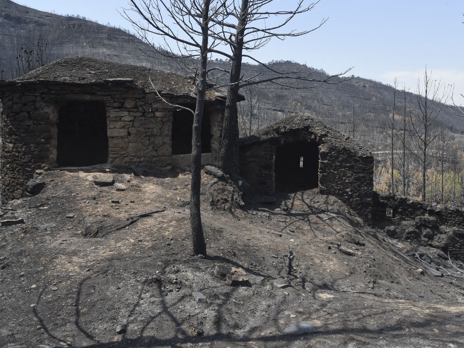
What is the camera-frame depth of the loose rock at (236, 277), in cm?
557.0
